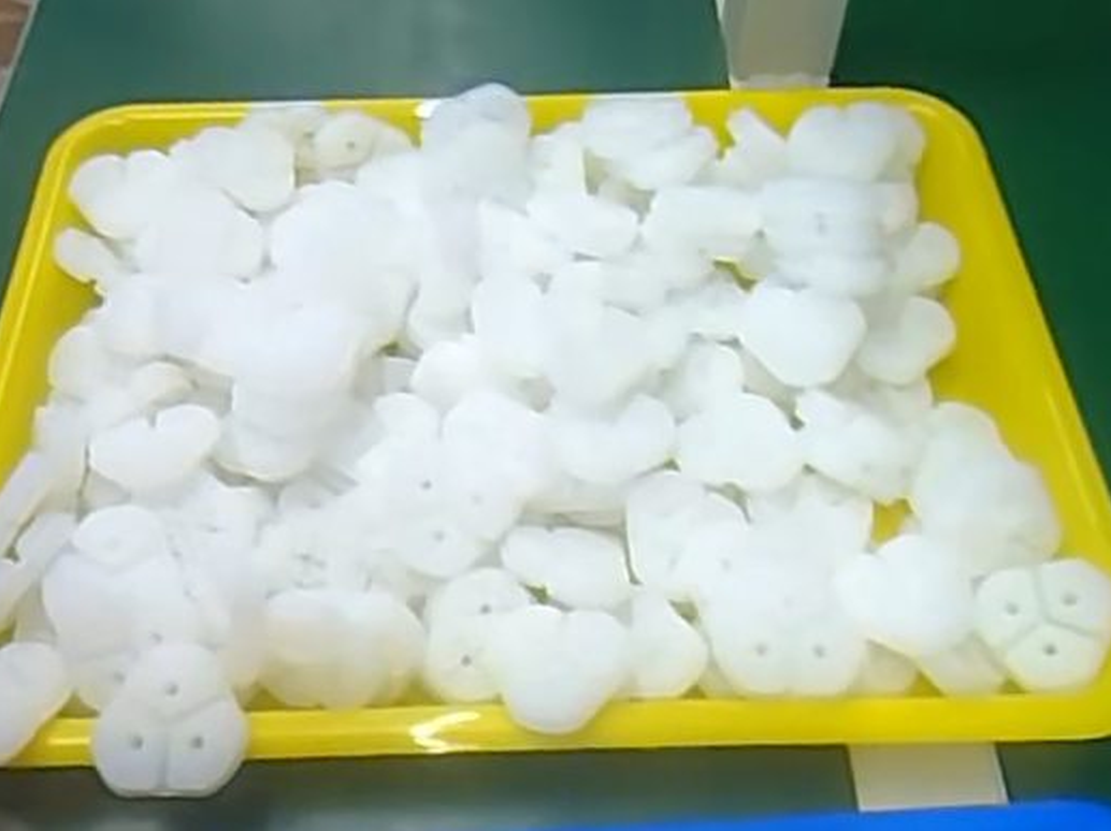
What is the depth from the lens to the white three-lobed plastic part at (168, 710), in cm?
30.6
